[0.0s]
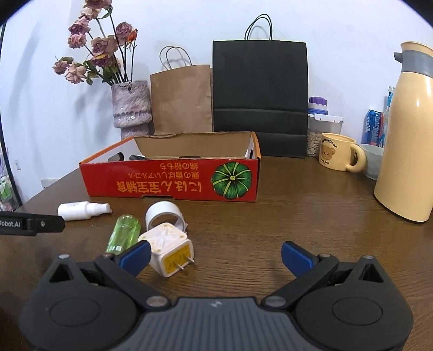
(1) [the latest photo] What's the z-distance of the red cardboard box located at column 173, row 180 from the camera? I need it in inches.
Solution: 12.1 inches
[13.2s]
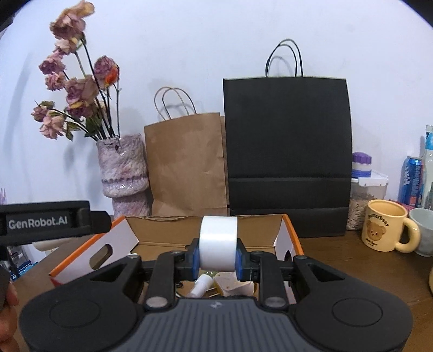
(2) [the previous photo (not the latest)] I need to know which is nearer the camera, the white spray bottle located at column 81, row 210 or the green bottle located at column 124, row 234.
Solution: the green bottle
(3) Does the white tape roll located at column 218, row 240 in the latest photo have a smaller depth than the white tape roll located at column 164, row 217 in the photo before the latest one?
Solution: yes
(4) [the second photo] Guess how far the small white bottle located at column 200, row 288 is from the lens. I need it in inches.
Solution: 9.9 inches
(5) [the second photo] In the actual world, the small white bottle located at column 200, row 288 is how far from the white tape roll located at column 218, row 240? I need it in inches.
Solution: 6.6 inches
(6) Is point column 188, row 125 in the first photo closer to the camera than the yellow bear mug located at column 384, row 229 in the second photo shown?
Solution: no
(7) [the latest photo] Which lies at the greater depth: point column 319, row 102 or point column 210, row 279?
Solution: point column 319, row 102
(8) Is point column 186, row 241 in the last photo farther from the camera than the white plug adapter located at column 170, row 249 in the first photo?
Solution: yes
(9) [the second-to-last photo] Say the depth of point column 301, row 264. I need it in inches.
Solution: 4.0 inches
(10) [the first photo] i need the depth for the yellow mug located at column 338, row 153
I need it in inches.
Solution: 16.2 inches
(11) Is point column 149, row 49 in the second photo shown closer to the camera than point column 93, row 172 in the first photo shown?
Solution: no
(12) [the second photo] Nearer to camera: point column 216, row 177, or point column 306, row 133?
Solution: point column 306, row 133
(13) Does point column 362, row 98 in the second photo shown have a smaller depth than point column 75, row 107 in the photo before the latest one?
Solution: yes
